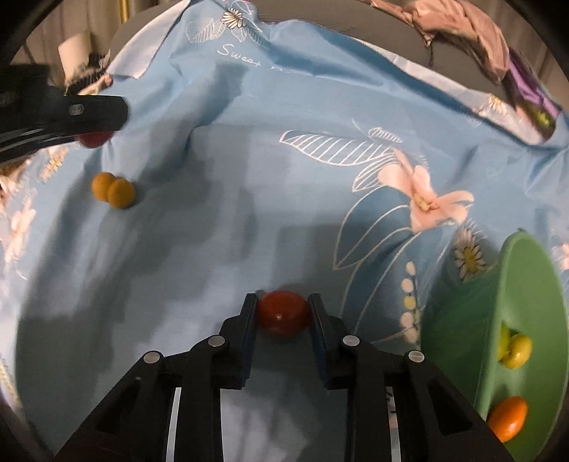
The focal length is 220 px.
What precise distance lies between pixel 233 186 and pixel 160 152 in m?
0.075

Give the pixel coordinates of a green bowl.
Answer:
(511,284)

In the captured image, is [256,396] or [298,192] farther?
[298,192]

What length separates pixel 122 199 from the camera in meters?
0.139

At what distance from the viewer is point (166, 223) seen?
5.80 inches

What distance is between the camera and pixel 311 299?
0.365ft

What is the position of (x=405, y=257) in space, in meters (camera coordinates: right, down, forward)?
(0.069, 0.007, 0.111)

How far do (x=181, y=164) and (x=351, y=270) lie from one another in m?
0.157

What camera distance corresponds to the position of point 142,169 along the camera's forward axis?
155 mm

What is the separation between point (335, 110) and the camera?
0.233 meters

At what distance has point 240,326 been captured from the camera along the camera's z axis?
8.9 cm

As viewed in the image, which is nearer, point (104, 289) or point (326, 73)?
point (104, 289)

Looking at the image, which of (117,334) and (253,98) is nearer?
(117,334)

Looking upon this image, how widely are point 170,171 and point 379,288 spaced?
179 millimetres

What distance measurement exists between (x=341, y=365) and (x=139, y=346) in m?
0.119

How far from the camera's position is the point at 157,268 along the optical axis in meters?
0.131

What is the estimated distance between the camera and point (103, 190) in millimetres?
137

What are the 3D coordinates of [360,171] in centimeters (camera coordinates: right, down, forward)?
(6.0, -5.6, 15.7)
